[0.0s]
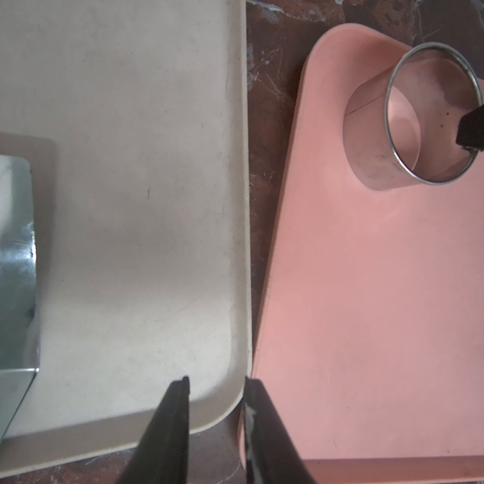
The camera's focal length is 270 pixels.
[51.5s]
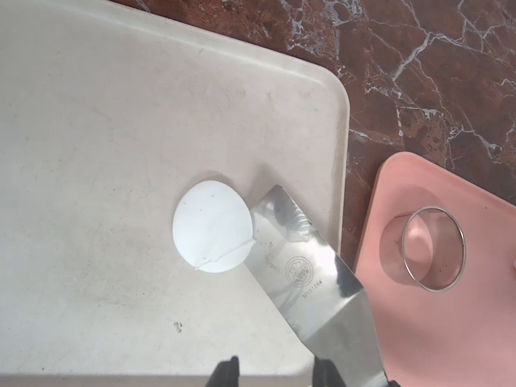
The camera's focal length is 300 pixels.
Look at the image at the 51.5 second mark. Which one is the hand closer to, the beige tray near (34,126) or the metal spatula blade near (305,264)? metal spatula blade
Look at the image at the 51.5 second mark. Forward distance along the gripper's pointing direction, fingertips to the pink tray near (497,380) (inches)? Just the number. 5.5
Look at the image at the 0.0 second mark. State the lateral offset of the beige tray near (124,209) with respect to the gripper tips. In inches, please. left by 1.9
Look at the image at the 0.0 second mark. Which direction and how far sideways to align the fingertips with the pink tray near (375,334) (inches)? right by 4.4
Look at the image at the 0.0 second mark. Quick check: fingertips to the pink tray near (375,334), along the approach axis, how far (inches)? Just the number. 3.1
